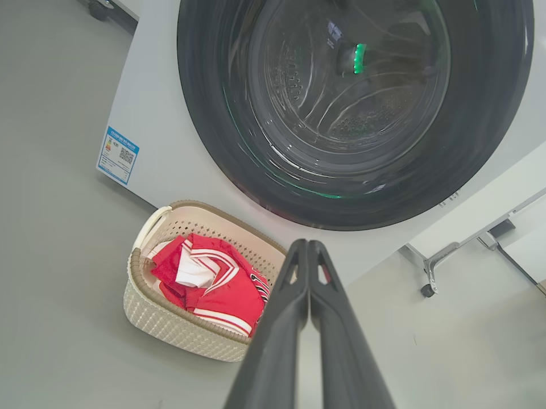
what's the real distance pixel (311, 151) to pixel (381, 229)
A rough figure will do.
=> ~20 centimeters
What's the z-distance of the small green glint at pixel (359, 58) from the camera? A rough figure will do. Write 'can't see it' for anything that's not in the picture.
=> ~43 centimeters
